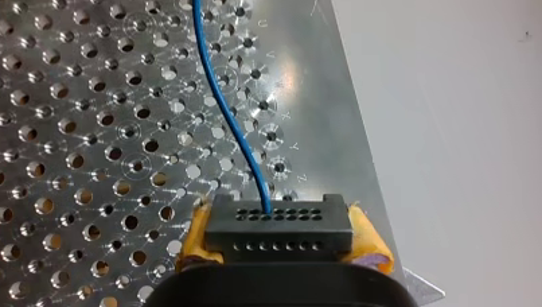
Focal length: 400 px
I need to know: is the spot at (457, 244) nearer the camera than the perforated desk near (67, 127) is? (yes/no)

no

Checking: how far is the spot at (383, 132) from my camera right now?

roughly 27.4 centimeters

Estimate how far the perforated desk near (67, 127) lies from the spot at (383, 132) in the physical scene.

roughly 19.5 centimeters

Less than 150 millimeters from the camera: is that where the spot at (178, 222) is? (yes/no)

no

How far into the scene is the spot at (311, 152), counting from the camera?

roughly 25.2 centimeters

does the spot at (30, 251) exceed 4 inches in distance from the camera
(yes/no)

yes

